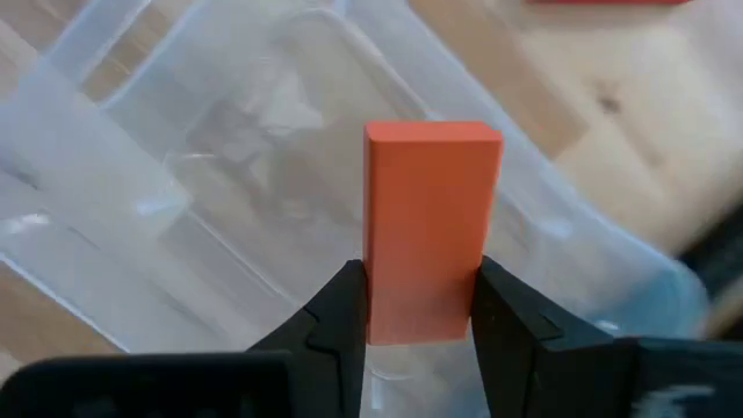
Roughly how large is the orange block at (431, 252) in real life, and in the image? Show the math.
True size ≈ 5.9 cm
Endpoints: (431, 341), (433, 121)
Size in pixels = √((433 - 431)² + (341 - 121)²) = 220 px
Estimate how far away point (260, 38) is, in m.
0.18
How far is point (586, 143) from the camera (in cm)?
19.4
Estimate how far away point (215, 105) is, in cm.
18.2
